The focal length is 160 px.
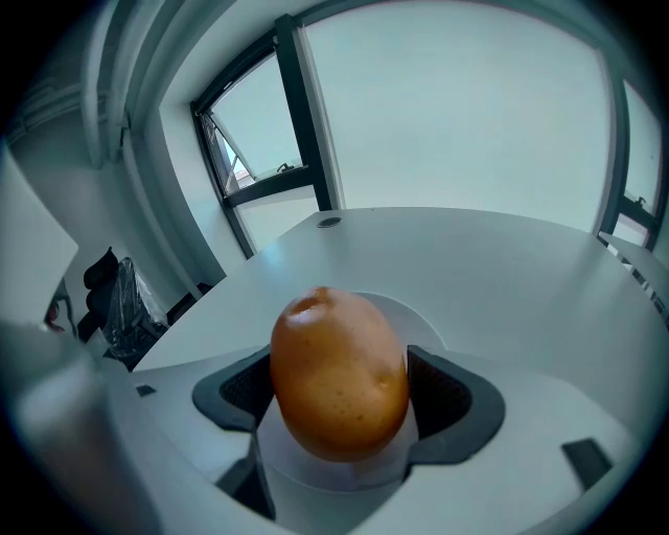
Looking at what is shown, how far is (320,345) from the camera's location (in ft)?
0.186

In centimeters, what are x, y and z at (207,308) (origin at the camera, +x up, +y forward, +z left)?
(-6.3, 19.8, 19.4)

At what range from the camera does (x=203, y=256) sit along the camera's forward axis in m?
1.203

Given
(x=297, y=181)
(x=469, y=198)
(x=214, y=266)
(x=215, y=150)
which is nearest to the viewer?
(x=469, y=198)

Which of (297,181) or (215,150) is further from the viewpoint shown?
(215,150)

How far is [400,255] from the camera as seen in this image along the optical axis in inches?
8.44

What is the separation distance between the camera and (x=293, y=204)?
3.024 ft

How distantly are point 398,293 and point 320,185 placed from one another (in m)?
0.711

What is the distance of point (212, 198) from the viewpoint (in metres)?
0.977

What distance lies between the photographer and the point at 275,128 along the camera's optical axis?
2.546ft

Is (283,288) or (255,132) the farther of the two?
(255,132)

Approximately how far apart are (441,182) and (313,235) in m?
0.663

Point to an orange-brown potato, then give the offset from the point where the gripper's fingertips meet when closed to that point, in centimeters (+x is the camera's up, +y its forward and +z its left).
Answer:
(339, 370), offset (1.5, -5.5, -0.8)

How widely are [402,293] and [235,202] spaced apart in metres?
1.316

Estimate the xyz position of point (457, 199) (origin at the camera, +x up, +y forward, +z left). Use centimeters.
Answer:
(31.9, 59.3, -56.8)

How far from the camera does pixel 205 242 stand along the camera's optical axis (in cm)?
101.5

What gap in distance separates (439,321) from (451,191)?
0.753 meters

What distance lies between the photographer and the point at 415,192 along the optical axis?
0.661 meters
